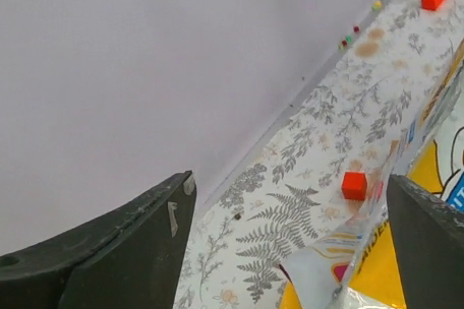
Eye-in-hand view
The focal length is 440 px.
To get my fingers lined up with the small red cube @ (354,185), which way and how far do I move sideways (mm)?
right by 73 millimetres

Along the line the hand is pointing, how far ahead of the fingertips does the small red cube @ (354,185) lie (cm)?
20.5 centimetres

